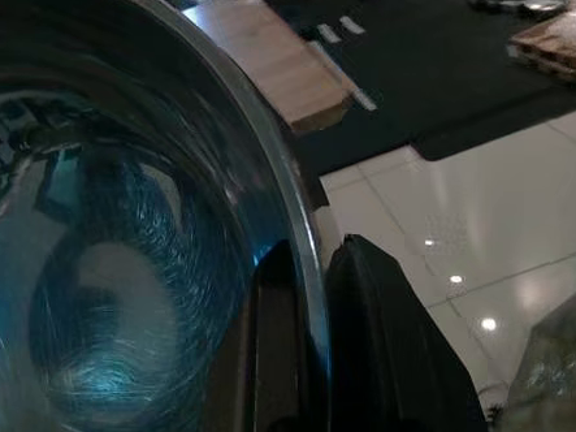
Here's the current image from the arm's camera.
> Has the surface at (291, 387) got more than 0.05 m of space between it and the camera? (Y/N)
Y
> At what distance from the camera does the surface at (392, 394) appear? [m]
0.068
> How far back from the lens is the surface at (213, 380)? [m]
0.073
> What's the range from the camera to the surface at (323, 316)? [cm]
7.8
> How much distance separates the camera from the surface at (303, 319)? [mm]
78
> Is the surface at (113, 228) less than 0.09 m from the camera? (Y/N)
N
